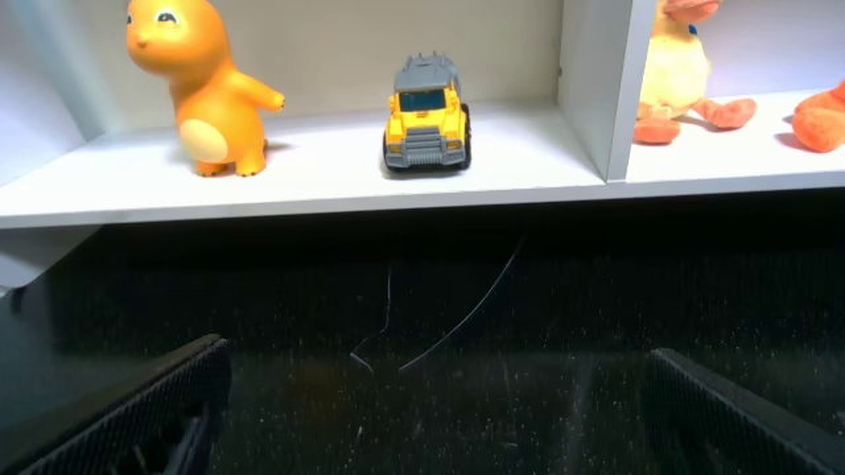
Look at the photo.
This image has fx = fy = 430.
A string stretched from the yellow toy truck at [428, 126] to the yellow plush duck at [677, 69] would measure 20.9cm.
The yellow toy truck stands 7.1cm high.
